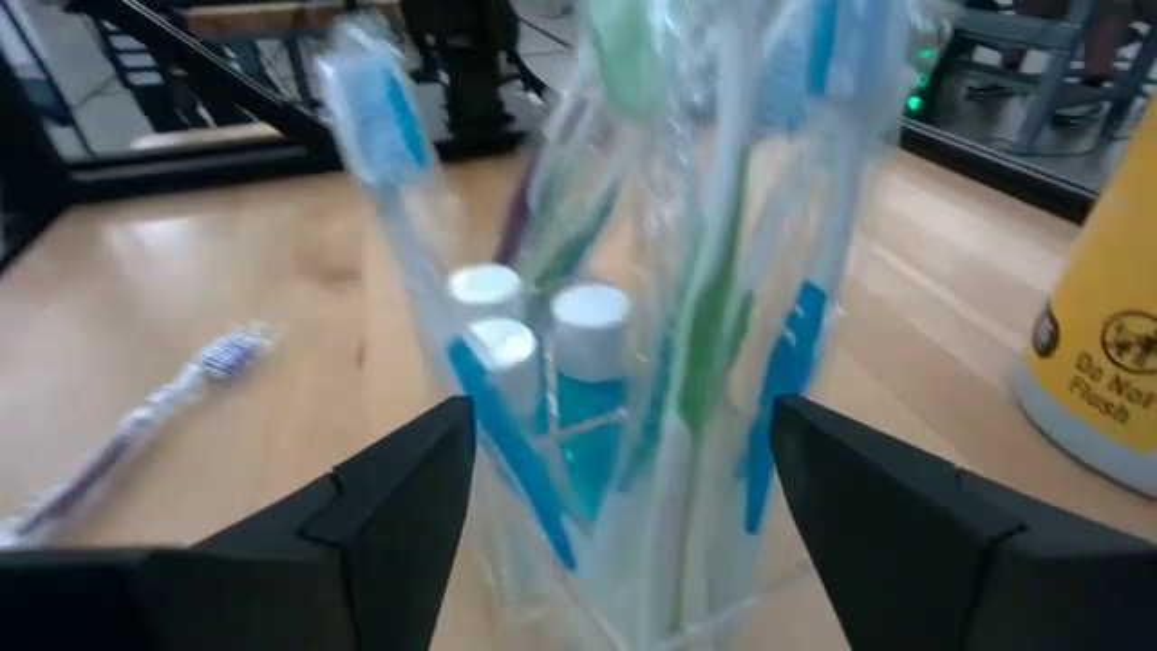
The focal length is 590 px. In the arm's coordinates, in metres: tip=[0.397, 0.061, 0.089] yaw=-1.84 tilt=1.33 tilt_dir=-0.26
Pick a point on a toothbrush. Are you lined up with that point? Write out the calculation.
Toothbrush: pixel (230, 355)
Going straight down, the gripper lands: below the picture
Offset right in the picture ≈ -0.189 m
Offset up in the picture ≈ 0.153 m
Picture right, in the arm's axes = (cos(yaw), sin(yaw)) = (cos(-1.84), sin(-1.84)) = (-0.266, -0.964)
Picture up, in the arm's axes = (-sin(yaw), cos(yaw)) = (0.964, -0.266)
Move = offset right * picture right + offset up * picture up = -0.189 * (-0.266, -0.964) + 0.153 * (0.964, -0.266) = (0.198, 0.141) m
Goal = tip + move = (0.397, 0.061) + (0.198, 0.141) = (0.595, 0.202) m
Distance to move = sqrt(0.198^2 + 0.141^2) = 0.243 m
Lined up (within 0.02 m)? 0.243 >= 0.02, so no
